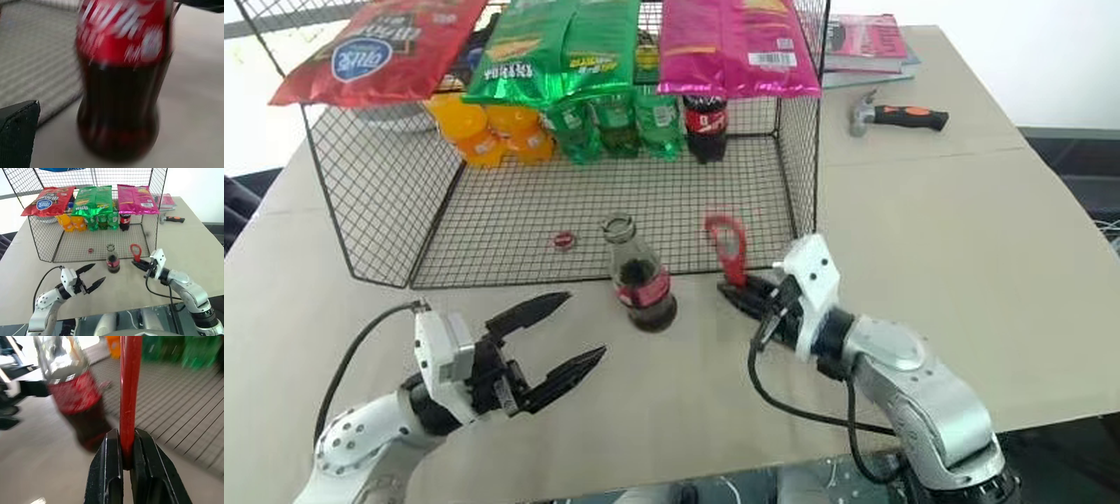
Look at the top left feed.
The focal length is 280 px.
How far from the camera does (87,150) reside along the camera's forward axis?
191 millimetres

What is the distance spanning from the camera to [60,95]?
9.33 inches

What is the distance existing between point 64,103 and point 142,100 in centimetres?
8.4

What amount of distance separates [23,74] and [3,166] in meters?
0.206

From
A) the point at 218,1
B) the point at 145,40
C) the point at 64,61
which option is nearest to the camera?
the point at 145,40

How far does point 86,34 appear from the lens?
149 millimetres

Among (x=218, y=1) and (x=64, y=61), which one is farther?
(x=64, y=61)

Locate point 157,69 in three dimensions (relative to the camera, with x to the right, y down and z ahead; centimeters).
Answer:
(2.6, -0.8, 15.6)

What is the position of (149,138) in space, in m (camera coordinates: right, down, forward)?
(0.025, 0.037, 0.186)

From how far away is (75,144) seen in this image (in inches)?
7.68

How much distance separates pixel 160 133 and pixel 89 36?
9.9cm

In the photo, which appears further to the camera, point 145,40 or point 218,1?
point 218,1

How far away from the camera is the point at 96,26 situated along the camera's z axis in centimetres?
14.3

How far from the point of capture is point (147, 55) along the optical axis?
5.81 inches

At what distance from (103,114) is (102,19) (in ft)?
0.200

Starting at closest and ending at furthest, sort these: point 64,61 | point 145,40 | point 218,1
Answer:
point 145,40 < point 218,1 < point 64,61

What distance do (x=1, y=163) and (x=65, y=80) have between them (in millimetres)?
192

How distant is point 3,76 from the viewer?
260mm

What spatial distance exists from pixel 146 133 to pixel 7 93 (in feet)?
0.420

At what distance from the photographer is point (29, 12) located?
419 mm

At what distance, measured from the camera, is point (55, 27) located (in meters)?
0.372

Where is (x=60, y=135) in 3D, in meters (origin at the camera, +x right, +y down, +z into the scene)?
(-0.038, 0.038, 0.200)
